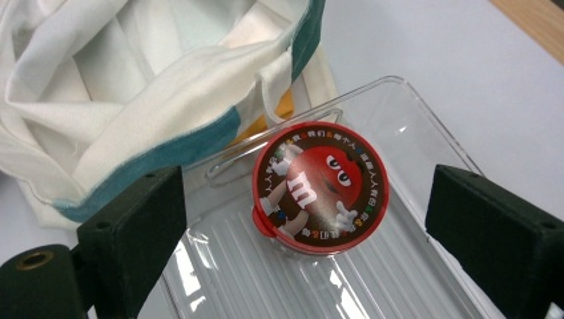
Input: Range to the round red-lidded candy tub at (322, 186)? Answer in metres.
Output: 0.132 metres
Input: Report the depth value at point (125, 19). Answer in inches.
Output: 10.5 inches
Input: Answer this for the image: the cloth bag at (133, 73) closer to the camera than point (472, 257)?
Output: No
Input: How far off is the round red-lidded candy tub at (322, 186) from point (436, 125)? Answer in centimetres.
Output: 15.7 centimetres
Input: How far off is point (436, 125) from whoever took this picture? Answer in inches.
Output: 9.3 inches
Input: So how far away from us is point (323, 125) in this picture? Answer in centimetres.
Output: 14.6 centimetres
